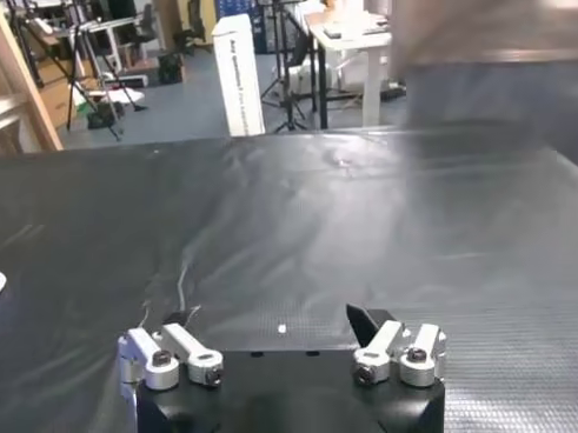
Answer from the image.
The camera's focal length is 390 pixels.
I need the actual distance from the point at <434, 320> to the point at <316, 253>, not the on-screen one.
Answer: 11.3 cm
I'd like the distance from the camera to the point at <213, 187>.
Answer: 47.1 cm
How far is the point at <538, 242> located from the point at <286, 240>?
Answer: 21.1 cm
Of the two, the point at <538, 242> and the point at <413, 133>, which one is farther back?
Answer: the point at <413, 133>
Depth reading at the point at <316, 253>?
Answer: 34.6 cm
